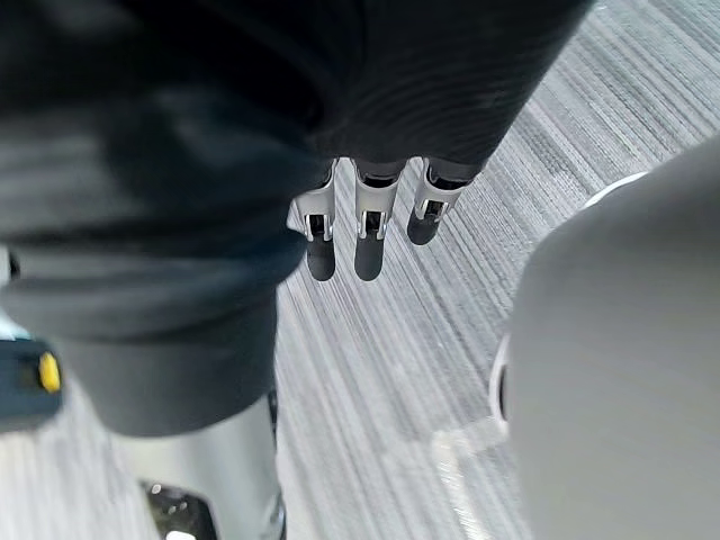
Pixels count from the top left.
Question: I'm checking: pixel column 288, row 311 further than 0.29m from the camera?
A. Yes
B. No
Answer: A. Yes

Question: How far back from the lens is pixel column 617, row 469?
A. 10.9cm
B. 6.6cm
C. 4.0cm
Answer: A. 10.9cm

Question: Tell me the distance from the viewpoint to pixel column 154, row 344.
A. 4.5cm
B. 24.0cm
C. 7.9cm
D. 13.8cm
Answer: A. 4.5cm

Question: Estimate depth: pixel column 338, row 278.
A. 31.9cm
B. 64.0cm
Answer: B. 64.0cm

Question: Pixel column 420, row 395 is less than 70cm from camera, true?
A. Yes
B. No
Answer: A. Yes

